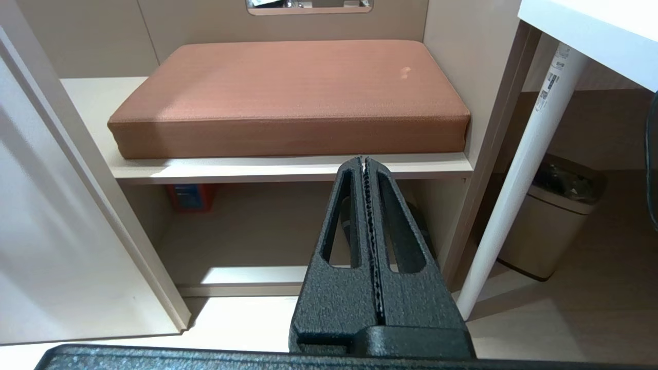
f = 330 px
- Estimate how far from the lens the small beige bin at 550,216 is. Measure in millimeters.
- Depth: 788 millimeters.
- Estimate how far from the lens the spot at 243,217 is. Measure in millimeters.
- Depth: 1034 millimeters.
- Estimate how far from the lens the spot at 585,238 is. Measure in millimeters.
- Depth: 1022 millimeters.
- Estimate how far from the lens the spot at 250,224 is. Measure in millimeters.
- Depth: 1012 millimeters.
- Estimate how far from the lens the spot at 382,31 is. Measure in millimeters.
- Depth: 931 millimeters.
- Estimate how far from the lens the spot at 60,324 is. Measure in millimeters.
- Depth: 765 millimeters.
